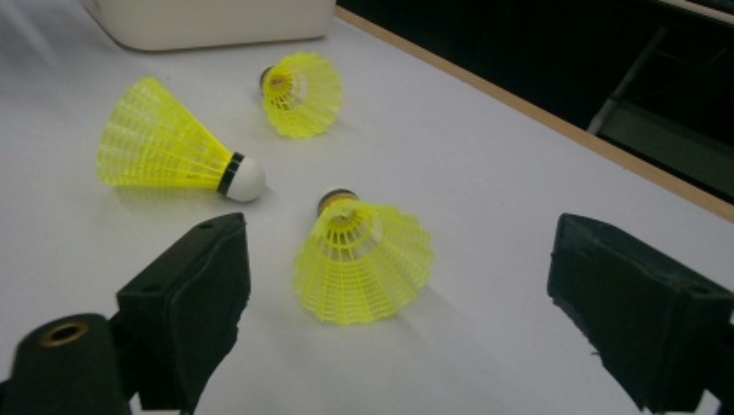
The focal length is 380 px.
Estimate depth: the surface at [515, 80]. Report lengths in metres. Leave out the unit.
1.622

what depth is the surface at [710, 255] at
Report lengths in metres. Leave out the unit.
0.294

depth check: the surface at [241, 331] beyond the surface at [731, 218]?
no

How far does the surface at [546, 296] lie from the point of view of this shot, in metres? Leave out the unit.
0.224

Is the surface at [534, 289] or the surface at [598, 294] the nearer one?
surface at [598, 294]

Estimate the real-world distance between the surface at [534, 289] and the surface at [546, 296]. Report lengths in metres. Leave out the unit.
0.008

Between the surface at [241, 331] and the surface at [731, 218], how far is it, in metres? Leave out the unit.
0.478

